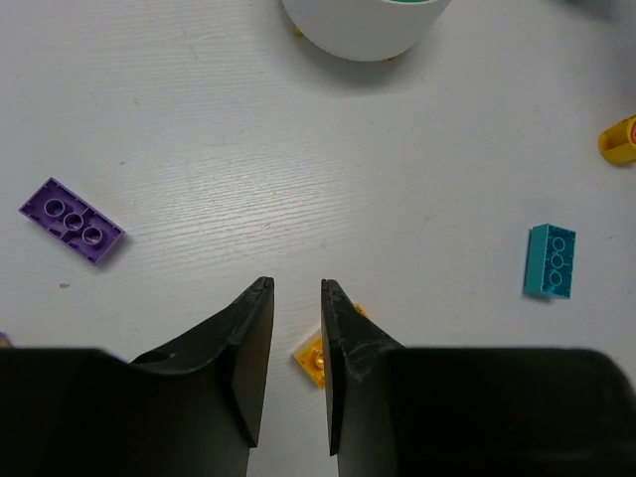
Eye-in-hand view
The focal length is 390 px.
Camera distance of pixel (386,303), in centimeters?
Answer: 33.4 centimeters
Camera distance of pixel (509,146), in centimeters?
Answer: 38.1 centimeters
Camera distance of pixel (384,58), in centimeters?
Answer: 34.4 centimeters
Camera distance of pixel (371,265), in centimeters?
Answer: 33.5 centimeters
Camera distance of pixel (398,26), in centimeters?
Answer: 29.7 centimeters
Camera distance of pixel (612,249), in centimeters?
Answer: 39.1 centimeters
